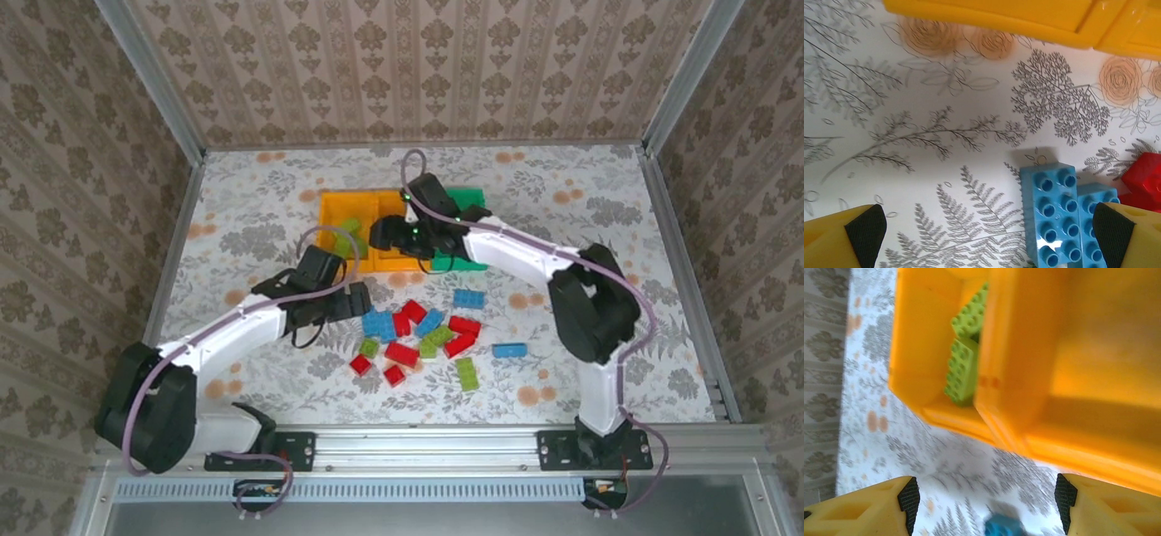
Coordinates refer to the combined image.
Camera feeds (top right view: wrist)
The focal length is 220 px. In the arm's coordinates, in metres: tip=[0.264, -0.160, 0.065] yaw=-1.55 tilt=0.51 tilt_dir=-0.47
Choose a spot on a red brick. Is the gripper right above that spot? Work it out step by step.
Red brick: pixel (1147, 179)
Going straight down, the gripper lands at: (968, 185)
Error right in the image ≈ 0.128 m
Error up in the image ≈ -0.002 m
Image right, in the arm's axes = (cos(yaw), sin(yaw)) = (cos(-1.55), sin(-1.55)) = (0.021, -1.000)
Image up, in the arm's axes = (-sin(yaw), cos(yaw)) = (1.000, 0.021)
Move = error right · image right + error up · image up = 0.128 · (0.021, -1.000) + (-0.002) · (1.000, 0.021) = (0.001, -0.128) m
Target = tip + move = (0.264, -0.160) + (0.001, -0.128) = (0.265, -0.288) m
Distance to move = √(0.001² + (-0.128)²) = 0.128 m
Lined up (within 0.02 m)? 0.128 ≥ 0.02, so no
